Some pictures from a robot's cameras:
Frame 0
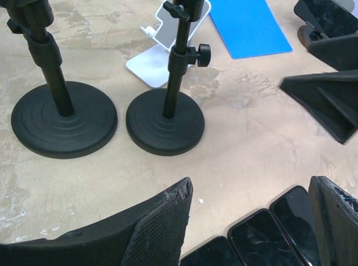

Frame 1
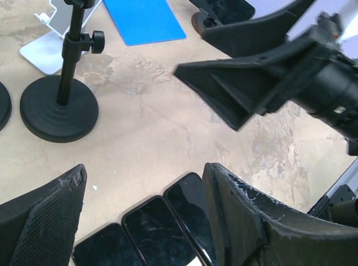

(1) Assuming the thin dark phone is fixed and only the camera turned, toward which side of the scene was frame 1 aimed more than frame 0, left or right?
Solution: right
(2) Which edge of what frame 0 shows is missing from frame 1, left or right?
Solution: left
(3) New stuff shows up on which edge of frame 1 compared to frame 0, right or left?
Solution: right
